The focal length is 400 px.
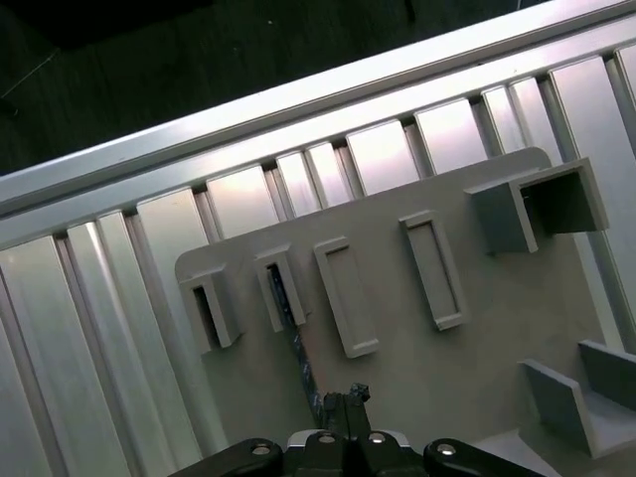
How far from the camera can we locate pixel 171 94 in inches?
40.39

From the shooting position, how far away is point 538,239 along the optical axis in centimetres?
20.8

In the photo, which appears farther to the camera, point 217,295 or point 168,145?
point 168,145

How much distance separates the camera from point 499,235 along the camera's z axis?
19.1 centimetres

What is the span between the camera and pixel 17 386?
209 mm

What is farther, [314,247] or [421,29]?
[421,29]

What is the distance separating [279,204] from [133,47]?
105.9cm

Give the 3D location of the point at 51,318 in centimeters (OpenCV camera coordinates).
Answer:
(-14.3, 4.0, 20.9)

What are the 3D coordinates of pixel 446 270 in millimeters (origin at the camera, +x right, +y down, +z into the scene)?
(65, 13, 197)

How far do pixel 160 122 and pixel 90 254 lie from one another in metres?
0.922

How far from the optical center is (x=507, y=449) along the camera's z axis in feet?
0.644

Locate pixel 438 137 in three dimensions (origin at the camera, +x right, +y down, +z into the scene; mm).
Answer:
(67, -58, 214)

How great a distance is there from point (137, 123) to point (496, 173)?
1029 mm

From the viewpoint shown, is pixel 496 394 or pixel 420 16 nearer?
pixel 496 394

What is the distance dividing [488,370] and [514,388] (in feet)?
0.056

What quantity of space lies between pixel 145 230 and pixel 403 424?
0.172 metres

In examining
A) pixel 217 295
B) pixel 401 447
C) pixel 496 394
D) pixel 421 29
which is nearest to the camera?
pixel 401 447

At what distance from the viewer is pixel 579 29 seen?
0.218 m

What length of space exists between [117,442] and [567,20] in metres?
0.338

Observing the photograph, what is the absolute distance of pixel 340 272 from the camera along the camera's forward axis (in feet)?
0.648

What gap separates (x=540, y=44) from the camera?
0.713 ft

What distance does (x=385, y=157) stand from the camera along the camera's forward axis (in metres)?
0.214

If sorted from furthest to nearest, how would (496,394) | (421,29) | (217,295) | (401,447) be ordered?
(421,29) > (496,394) > (217,295) > (401,447)
